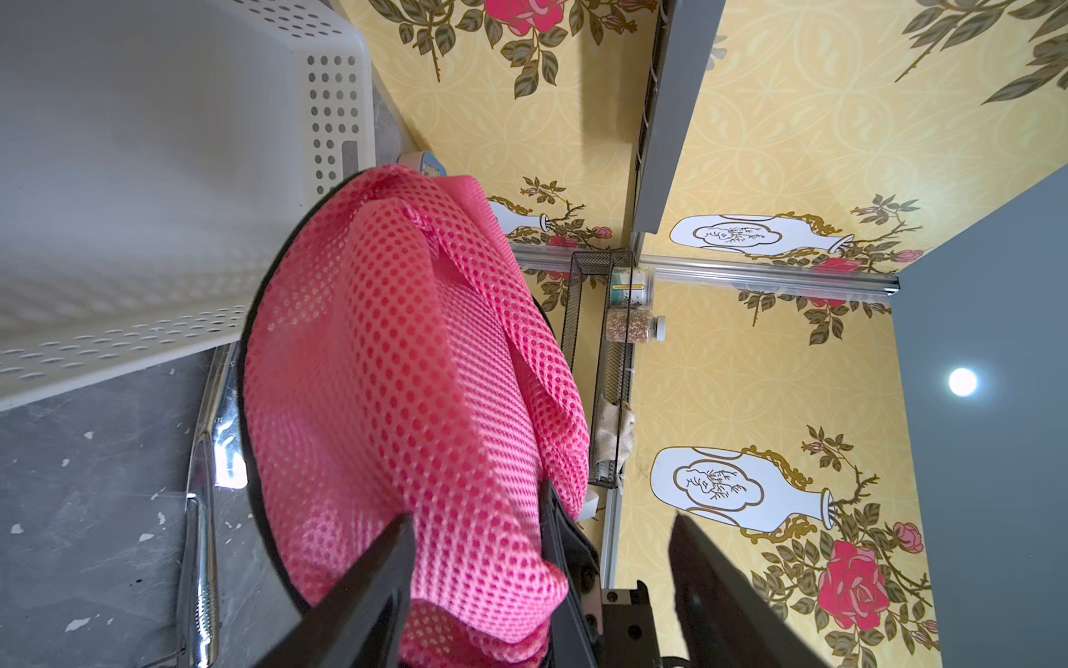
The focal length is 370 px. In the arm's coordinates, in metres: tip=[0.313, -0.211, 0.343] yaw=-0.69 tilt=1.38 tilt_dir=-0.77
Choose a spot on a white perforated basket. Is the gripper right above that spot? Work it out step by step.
White perforated basket: at (187, 119)
Spot straight below the gripper: (363, 500)
Gap right in the image: about 0.221 m (as if seen from straight overhead; perspective puts the point's pixel left of the landing spot)
Gap up in the image: about 0.070 m
Image right, in the arm's axes = (cos(yaw), sin(yaw)) = (cos(-0.69), sin(-0.69)) = (0.771, -0.637)
Image up, in the arm's axes = (-sin(yaw), cos(yaw)) = (0.637, 0.771)
Move = gap right * image right + gap up * image up = 0.221 * (0.771, -0.637) + 0.070 * (0.637, 0.771) = (0.215, -0.087) m
Goal = tip + move = (0.313, -0.211) + (0.215, -0.087) = (0.528, -0.298) m
Distance to move = sqrt(0.215^2 + (-0.087)^2) = 0.232 m
Lined up (within 0.02 m)? 0.232 >= 0.02, so no
